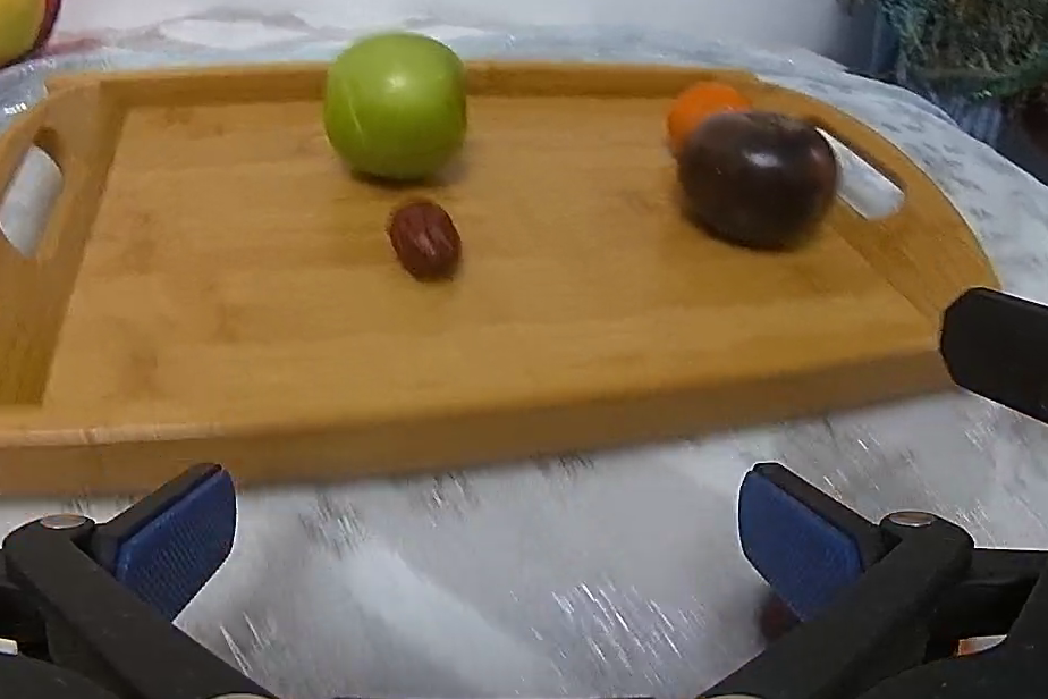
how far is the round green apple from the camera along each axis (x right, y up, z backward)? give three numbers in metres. (-0.037, 0.057, -0.311)
